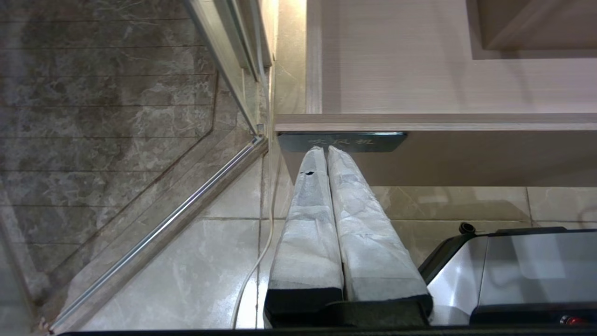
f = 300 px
closest between pixel (170, 289) and pixel (538, 194): Pixel (538, 194).
distance pixel (456, 221) to the floor tiles at (187, 270): 21.7 in.
depth to the floor tiles at (187, 270): 23.9 in.
pixel (472, 260) depth (from camera): 14.8 in.
distance camera to pixel (153, 289): 23.5 in.
more distant of pixel (572, 248) / pixel (170, 86): Pixel (170, 86).
